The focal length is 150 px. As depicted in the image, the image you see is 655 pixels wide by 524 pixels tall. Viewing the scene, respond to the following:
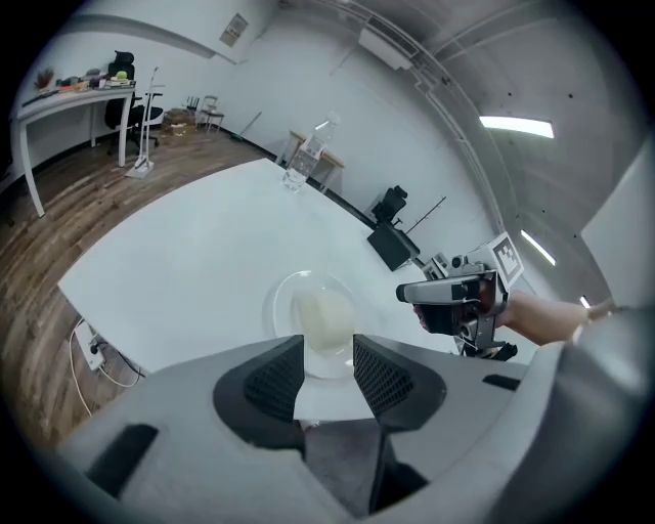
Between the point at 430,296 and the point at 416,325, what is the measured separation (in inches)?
9.49

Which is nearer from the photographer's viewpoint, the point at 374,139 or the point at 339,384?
the point at 339,384

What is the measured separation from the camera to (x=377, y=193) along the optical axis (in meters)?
3.251

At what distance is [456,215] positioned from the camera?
3369mm

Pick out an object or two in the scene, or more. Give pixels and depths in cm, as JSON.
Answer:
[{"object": "plate", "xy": [289, 298], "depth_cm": 19.2}]

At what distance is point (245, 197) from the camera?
0.858 ft

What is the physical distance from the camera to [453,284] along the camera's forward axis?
15.2cm

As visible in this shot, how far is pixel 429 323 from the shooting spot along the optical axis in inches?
7.15

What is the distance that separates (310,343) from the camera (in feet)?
0.576

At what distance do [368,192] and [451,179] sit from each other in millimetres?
2084

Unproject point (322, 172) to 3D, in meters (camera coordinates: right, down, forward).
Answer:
(-0.094, -1.956, 3.092)

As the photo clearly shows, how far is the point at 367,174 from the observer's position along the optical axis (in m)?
2.987

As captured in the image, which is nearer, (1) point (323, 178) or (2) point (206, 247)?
(2) point (206, 247)

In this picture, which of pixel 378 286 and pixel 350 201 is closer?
pixel 378 286

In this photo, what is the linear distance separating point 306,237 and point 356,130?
334.0cm

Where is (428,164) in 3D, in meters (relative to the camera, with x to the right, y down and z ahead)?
(2.205, -2.144, 2.698)

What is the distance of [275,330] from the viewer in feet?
0.512

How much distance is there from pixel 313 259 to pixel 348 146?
3338 millimetres
